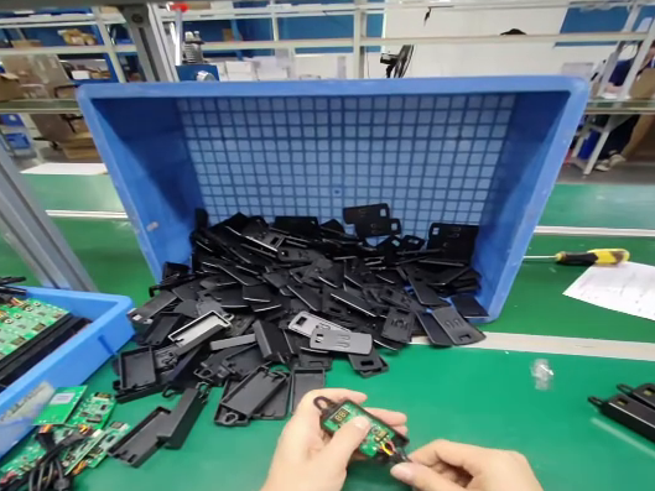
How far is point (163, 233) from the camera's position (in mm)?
561

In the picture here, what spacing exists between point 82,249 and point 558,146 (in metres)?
0.887

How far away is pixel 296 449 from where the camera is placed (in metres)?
0.247

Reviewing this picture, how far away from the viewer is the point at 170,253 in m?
0.575

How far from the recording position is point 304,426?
0.871ft

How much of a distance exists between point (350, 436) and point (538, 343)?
31.6cm

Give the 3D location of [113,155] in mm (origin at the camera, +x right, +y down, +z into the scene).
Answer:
(-235, -126, 467)

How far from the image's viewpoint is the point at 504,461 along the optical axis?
22.7cm

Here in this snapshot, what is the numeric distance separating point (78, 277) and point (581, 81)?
612 mm

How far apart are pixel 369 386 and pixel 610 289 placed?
46.6 centimetres

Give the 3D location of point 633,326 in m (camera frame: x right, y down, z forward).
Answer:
(0.419, 0.147, 0.517)

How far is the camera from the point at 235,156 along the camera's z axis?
0.623 metres

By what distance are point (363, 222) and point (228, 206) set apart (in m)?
0.220

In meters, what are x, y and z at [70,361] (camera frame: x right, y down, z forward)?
(-0.271, 0.161, 0.388)

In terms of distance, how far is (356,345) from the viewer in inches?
16.94

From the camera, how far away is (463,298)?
22.03 inches

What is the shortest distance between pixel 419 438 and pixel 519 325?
0.904ft

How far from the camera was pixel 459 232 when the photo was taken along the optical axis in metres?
0.629
